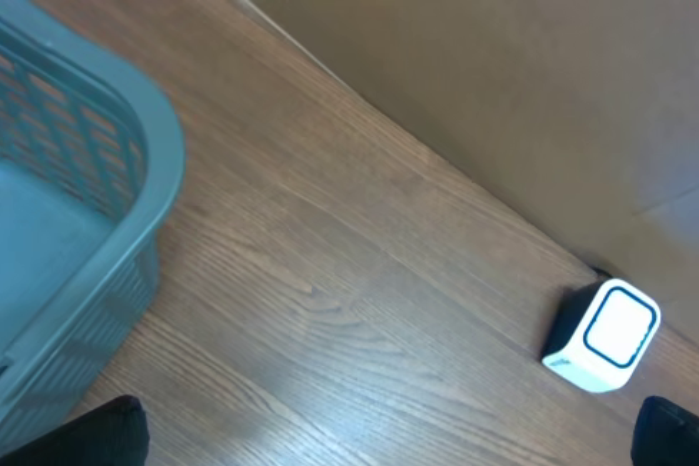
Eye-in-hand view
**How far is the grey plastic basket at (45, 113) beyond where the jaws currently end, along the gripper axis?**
Around 0.257 m forward.

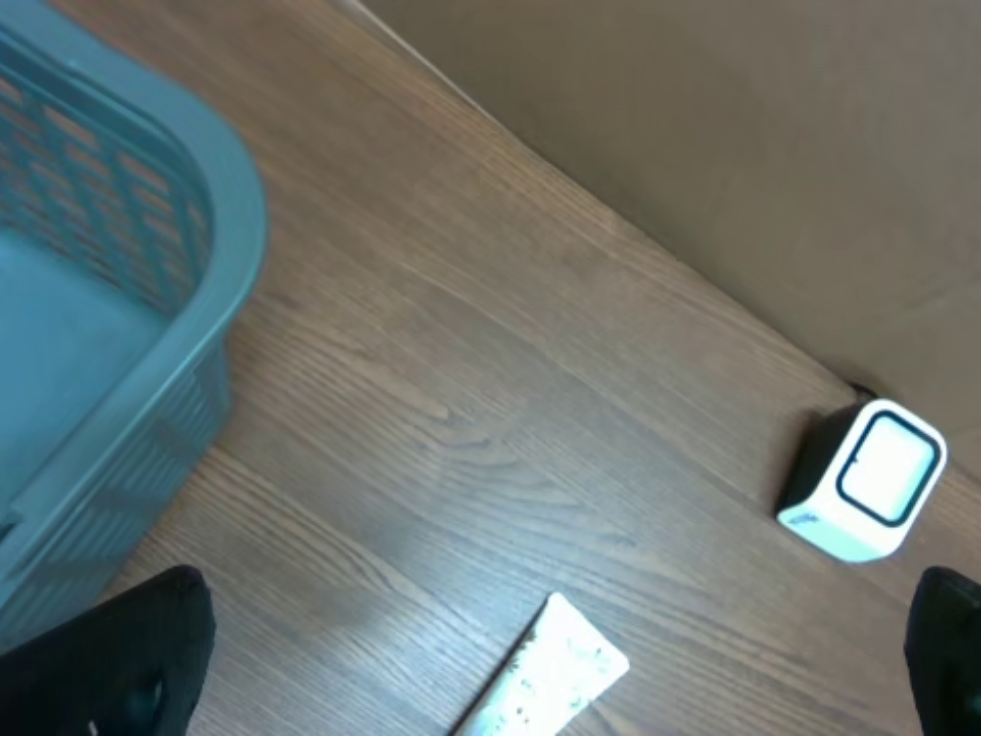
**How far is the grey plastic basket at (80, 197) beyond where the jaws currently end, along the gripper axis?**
Around 0.285 m forward.

